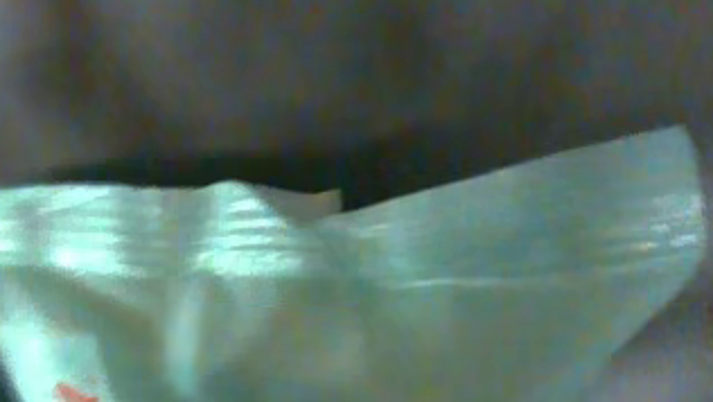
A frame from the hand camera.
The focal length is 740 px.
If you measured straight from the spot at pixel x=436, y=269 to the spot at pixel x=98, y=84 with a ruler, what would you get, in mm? 52 millimetres
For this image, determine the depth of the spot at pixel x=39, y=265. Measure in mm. 96 millimetres
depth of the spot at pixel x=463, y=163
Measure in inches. 4.0 inches
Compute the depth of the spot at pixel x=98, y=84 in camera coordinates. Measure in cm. 9.7 centimetres
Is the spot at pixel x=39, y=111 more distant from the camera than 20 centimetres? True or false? False
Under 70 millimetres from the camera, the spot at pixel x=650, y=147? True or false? False
